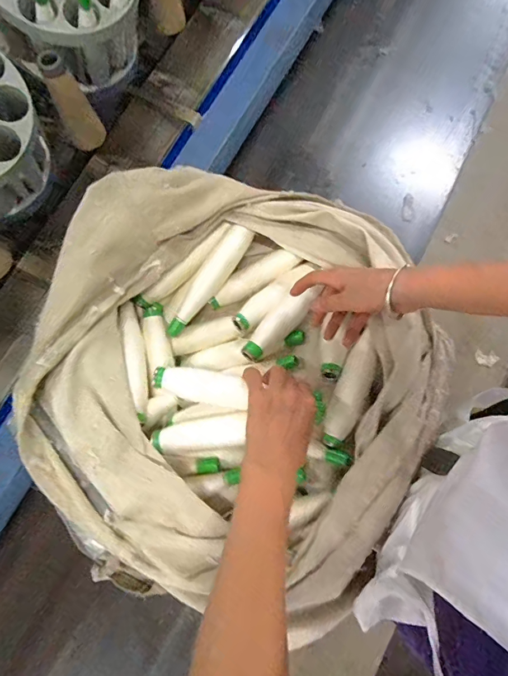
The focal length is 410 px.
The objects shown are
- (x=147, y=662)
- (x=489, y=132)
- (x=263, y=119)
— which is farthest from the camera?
(x=489, y=132)

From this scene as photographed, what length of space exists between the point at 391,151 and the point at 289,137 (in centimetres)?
34.0

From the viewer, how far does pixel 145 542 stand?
42.0 centimetres

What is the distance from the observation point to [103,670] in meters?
1.01

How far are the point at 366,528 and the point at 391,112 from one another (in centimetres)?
135.8

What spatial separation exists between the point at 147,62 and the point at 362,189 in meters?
0.73

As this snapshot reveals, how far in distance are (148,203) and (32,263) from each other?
75.2cm

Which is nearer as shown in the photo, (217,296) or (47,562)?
(217,296)

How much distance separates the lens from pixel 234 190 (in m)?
0.51

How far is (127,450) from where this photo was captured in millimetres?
454

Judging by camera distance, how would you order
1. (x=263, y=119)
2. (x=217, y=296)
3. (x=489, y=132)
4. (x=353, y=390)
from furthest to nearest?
(x=489, y=132) → (x=263, y=119) → (x=217, y=296) → (x=353, y=390)

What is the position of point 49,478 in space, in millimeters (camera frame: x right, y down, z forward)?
(-227, 156, 450)

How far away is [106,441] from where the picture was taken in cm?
44.9

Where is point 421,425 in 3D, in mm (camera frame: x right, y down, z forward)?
(190, 100, 463)

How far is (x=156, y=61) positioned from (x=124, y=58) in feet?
1.58

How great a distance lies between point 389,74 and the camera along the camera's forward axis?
1344mm

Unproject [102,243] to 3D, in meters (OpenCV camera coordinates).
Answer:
(-0.170, -0.107, 0.457)

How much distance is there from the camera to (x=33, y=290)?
1085 mm

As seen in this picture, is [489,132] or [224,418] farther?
[489,132]

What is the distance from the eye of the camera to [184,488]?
43.5 cm

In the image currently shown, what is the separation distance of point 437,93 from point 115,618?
1.87 metres

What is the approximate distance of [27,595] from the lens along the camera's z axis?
3.348 ft

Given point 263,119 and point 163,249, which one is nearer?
point 163,249
